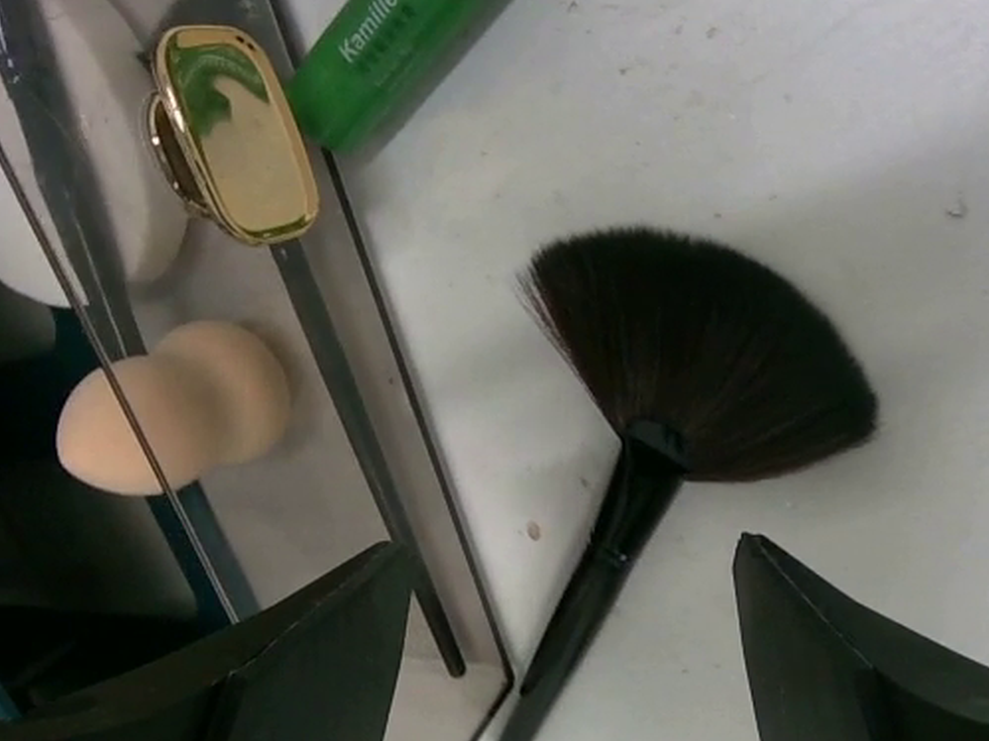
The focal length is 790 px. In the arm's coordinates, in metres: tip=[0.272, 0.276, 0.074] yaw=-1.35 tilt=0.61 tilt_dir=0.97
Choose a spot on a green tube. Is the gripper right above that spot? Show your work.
Green tube: at (403, 20)
Going straight down, the gripper lands at: (646, 473)
Error right in the image ≈ -0.046 m
Error up in the image ≈ 0.093 m
Image right, in the arm's axes = (cos(yaw), sin(yaw)) = (cos(-1.35), sin(-1.35)) = (0.219, -0.976)
Image up, in the arm's axes = (-sin(yaw), cos(yaw)) = (0.976, 0.219)
Move = error right * image right + error up * image up = -0.046 * (0.219, -0.976) + 0.093 * (0.976, 0.219) = (0.081, 0.065) m
Goal = tip + move = (0.272, 0.276) + (0.081, 0.065) = (0.353, 0.341) m
Length of the move = sqrt(0.081^2 + 0.065^2) = 0.104 m
Lined up (within 0.02 m)? 0.104 >= 0.02, so no
